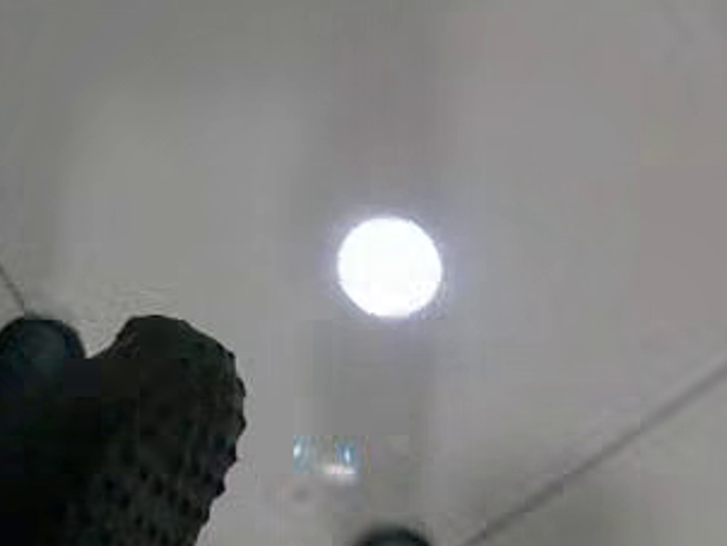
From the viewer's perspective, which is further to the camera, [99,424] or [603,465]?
[603,465]

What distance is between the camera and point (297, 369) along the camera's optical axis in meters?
0.619

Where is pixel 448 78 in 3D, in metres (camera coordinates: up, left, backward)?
(0.125, -0.056, -0.620)

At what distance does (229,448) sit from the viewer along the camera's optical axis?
10.4 cm

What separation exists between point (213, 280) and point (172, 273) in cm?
2.5

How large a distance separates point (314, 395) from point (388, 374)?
4.9 centimetres

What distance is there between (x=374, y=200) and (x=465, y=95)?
0.090m

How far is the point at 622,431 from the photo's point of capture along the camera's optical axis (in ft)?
1.970

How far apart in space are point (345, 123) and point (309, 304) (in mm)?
117

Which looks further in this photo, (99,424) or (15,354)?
(15,354)

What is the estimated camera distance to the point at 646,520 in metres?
0.595

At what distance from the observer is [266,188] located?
2.044 feet

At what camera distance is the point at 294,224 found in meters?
0.622

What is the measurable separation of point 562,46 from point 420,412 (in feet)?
0.831

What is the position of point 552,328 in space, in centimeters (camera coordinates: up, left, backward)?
(-3.6, -12.1, -60.9)

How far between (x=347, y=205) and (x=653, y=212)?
19.7cm

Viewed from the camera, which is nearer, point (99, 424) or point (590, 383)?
point (99, 424)

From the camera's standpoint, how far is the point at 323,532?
2.007ft

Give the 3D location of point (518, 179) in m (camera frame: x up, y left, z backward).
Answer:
(0.060, -0.100, -0.614)

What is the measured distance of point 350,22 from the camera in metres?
0.623

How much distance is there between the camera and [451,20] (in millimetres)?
620
